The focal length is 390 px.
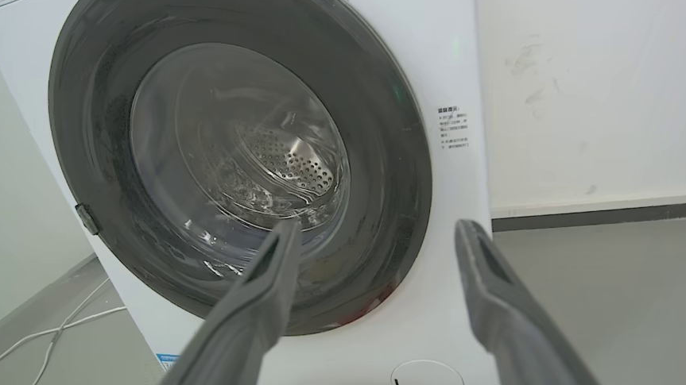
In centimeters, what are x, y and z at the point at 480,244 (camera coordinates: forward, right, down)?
(9.8, 3.5, 1.4)

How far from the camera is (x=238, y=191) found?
1.970ft

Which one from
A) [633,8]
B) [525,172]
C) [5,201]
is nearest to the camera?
[633,8]

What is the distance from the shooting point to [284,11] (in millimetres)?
384

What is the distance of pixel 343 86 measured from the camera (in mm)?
407

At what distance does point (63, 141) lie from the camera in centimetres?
52.1

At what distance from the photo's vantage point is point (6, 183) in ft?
3.84

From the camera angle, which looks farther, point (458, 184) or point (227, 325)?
point (458, 184)

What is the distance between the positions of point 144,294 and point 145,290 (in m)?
0.01

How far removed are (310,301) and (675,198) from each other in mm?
978

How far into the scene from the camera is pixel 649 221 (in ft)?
3.20

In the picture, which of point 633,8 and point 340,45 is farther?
point 633,8

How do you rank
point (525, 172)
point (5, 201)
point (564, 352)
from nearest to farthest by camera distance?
1. point (564, 352)
2. point (525, 172)
3. point (5, 201)

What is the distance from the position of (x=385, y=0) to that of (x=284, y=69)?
137mm

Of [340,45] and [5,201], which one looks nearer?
[340,45]

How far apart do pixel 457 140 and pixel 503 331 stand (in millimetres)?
373

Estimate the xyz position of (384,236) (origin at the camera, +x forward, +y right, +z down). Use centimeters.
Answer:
(46.1, 4.8, 5.2)

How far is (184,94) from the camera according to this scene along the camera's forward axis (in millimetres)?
518

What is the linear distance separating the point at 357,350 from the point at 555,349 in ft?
1.91

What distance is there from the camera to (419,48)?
15.73 inches

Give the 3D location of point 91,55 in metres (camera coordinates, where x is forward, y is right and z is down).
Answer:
(0.461, -0.282, -0.154)

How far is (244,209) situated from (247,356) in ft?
1.80

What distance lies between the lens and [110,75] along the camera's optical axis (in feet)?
1.57
